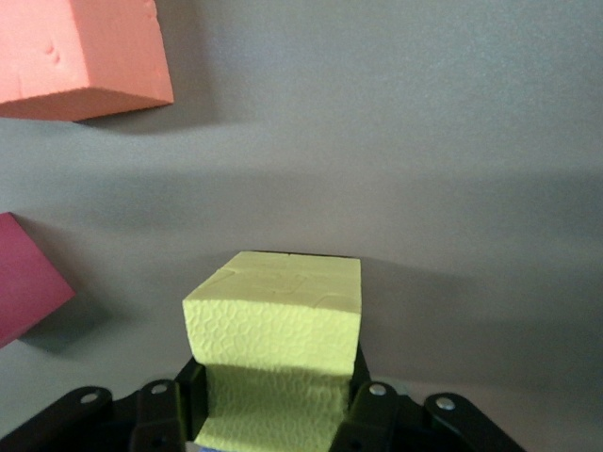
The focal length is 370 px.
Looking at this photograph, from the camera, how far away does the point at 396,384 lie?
7.77 inches

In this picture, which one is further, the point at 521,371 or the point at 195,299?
the point at 521,371

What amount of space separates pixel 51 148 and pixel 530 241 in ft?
0.798

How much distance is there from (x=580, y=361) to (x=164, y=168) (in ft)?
0.753

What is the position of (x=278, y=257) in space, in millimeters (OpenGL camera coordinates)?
(-12, -13, -169)

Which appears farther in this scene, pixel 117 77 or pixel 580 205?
pixel 580 205

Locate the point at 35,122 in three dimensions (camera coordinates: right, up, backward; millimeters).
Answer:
(-139, 55, -187)

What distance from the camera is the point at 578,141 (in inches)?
6.10

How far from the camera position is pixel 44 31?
0.374ft

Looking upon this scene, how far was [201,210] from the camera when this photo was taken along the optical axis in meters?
0.187

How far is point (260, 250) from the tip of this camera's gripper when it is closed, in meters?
0.058

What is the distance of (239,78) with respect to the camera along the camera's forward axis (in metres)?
0.167

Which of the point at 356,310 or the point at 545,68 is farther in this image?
the point at 545,68

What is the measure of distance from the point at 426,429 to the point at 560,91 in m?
0.144

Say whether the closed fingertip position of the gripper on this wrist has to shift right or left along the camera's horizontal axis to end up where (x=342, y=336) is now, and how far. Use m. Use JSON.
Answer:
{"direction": "right", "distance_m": 0.022}

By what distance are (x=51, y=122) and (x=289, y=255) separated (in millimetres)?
140

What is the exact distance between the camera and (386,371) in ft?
0.644

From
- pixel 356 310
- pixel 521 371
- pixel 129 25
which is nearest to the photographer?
pixel 356 310

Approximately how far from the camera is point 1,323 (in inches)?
6.58

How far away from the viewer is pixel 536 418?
0.629ft

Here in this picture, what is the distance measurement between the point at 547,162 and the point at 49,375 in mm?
302

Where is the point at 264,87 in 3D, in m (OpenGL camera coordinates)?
(-0.018, 0.065, -0.167)

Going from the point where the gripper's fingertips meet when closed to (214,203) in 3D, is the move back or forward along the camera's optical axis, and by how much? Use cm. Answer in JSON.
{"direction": "forward", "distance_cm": 2.1}

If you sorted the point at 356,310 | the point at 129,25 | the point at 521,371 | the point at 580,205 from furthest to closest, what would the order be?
the point at 521,371
the point at 580,205
the point at 129,25
the point at 356,310

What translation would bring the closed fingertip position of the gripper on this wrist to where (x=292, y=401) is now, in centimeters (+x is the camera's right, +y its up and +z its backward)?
(0.6, 0.4, 4.1)

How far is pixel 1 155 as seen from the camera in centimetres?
19.4

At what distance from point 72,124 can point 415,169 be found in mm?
172
